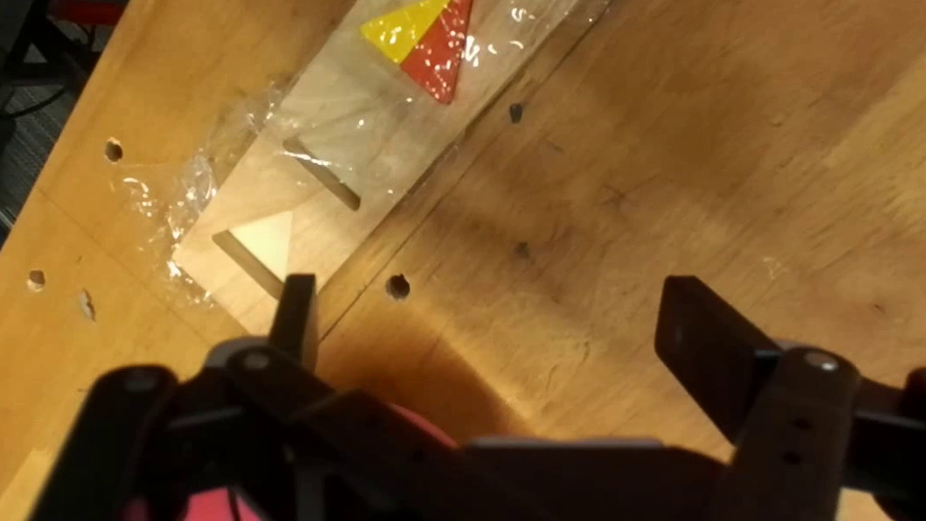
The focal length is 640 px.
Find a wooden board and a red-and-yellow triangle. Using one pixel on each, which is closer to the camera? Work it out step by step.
Wooden board: at (353, 139), depth ≈ 21.6 cm
Red-and-yellow triangle: at (419, 34), depth ≈ 18.8 cm
Depths: 18.8 < 21.6
Answer: red-and-yellow triangle
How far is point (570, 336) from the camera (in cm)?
22.4
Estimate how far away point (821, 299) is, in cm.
19.6
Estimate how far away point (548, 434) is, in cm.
23.5
